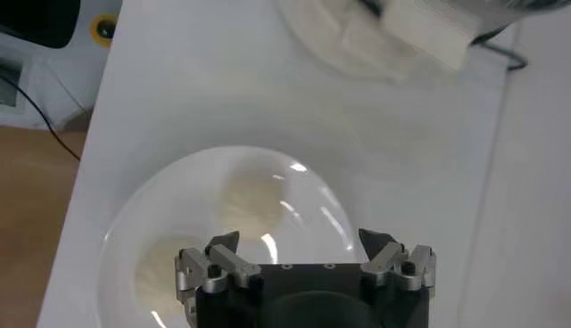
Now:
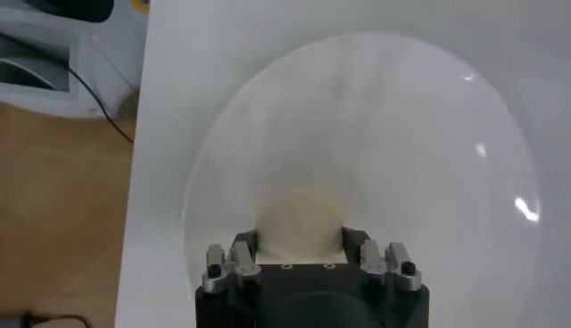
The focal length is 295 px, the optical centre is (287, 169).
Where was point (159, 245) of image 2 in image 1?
[80, 273]
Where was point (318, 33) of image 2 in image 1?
[214, 136]
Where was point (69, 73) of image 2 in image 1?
[17, 91]
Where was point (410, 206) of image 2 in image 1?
[267, 256]
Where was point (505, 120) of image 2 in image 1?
[336, 204]
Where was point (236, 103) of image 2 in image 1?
[147, 184]
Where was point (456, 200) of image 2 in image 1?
[299, 254]
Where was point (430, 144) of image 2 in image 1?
[284, 216]
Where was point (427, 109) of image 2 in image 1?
[284, 193]
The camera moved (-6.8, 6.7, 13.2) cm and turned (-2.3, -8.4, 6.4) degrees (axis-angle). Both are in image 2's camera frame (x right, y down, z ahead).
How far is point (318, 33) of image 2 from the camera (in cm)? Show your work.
In image 1: (214, 136)
Lens distortion: small
Without the rotation = (214, 136) rotated by (2.3, 8.4, -6.4) degrees = (255, 131)
Parallax in y = 131 - 33 = 98 px
Pixels from centre = 131 - 169 = -38 px
Depth = (focal length · move down - pixels from centre · move ahead) / parallax = (295 · 6.7 - (-38) · 13.2) / 98 = (1976.5 - (-501.6)) / 98 = 2478.1 / 98 = 25.3 cm
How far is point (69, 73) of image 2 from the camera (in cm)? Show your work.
In image 1: (17, 91)
Lens distortion: small
Without the rotation = (17, 91) rotated by (2.3, 8.4, -6.4) degrees = (79, 113)
Parallax in y = 113 - 73 = 40 px
Pixels from centre = 113 - 169 = -56 px
Depth = (focal length · move down - pixels from centre · move ahead) / parallax = (295 · 6.7 - (-56) · 13.2) / 40 = (1976.5 - (-739.2)) / 40 = 2715.7 / 40 = 67.9 cm
